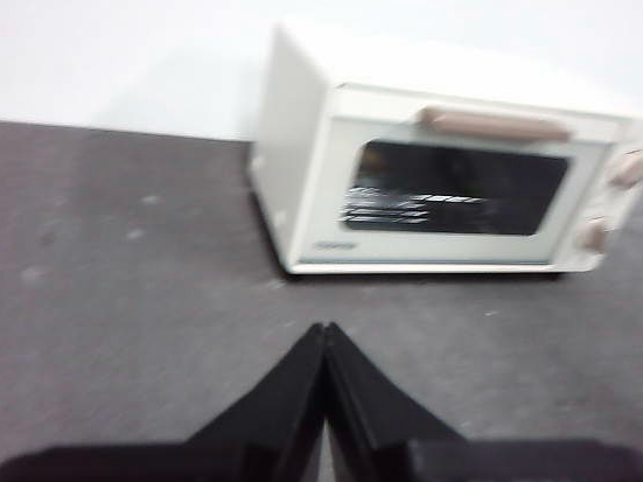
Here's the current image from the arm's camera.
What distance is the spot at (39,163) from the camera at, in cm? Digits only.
60

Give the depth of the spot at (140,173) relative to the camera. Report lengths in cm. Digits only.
63

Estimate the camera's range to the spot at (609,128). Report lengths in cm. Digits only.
49

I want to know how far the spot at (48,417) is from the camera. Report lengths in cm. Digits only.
33

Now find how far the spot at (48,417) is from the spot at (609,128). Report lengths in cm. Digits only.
51

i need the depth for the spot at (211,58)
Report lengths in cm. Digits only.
72

